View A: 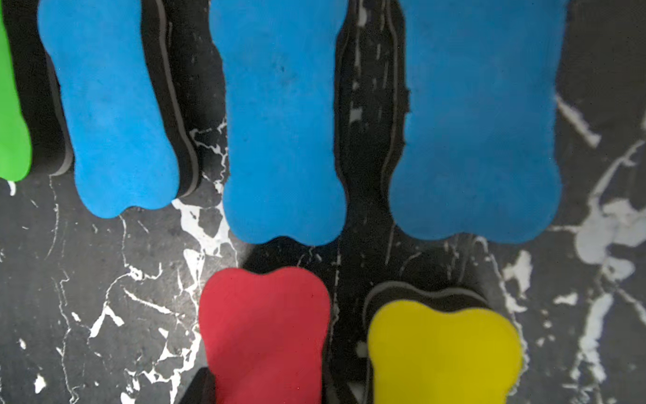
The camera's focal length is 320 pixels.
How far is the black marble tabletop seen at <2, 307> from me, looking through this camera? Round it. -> 13 cm.
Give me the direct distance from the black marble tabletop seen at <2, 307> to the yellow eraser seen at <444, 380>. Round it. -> 19 cm.
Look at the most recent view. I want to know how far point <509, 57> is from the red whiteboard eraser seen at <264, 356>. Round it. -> 9 cm.
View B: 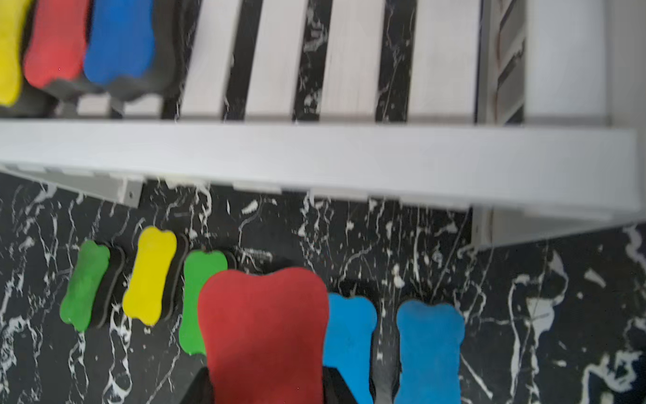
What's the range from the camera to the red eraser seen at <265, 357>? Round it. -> 8 cm.
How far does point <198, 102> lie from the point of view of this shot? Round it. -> 13 cm.
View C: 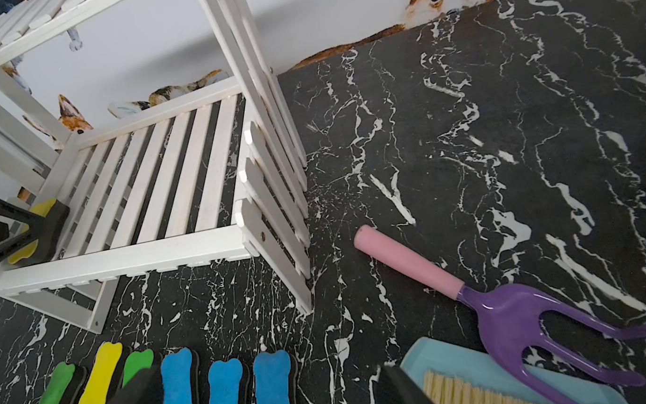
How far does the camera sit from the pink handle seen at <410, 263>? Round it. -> 31 cm.
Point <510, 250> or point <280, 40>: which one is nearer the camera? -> Point <510, 250>.
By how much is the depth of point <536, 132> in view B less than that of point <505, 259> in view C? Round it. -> 22 cm.
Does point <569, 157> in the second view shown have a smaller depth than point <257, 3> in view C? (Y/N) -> Y.
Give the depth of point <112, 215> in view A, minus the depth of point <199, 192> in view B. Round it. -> -17 cm.
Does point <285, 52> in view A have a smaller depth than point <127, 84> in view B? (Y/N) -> Y.
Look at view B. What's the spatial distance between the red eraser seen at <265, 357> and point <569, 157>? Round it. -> 9 cm.
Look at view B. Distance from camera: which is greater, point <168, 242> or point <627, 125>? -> Point <168, 242>.
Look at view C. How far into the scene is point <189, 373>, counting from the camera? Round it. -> 30 cm.
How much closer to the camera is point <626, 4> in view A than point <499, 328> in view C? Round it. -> 18 cm.
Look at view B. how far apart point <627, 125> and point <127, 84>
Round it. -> 16 cm.
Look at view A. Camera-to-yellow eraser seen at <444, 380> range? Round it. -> 10 cm.
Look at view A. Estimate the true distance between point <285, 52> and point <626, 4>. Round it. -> 9 cm.
